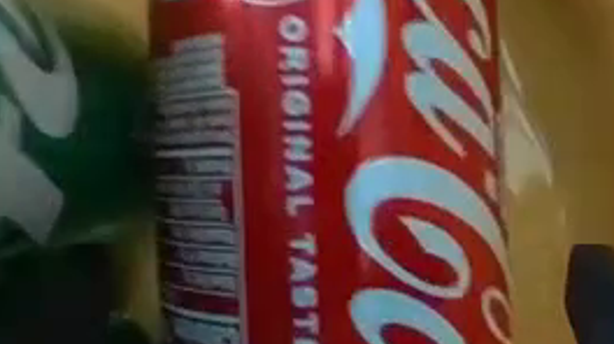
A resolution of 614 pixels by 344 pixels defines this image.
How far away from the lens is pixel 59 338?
8.6 cm

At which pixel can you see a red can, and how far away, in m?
(336, 166), 0.103 m

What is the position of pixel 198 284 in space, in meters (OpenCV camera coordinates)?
(-0.016, 0.016, 0.110)

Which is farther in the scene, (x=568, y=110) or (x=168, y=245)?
(x=568, y=110)

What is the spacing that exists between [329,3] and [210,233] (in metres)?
0.036

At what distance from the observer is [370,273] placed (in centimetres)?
10.3

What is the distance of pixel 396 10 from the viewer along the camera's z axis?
0.104 m

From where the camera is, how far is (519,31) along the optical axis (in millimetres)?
159

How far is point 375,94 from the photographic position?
0.103 metres

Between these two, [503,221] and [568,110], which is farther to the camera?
[568,110]

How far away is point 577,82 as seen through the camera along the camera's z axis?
0.152m

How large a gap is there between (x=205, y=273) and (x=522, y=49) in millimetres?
88

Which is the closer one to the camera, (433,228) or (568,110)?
(433,228)

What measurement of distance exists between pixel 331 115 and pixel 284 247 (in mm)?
19

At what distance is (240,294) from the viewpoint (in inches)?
4.17

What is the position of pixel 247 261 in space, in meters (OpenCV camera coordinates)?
(-0.008, 0.012, 0.105)

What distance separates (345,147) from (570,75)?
0.232ft

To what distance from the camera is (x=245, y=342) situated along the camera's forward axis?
10.6cm
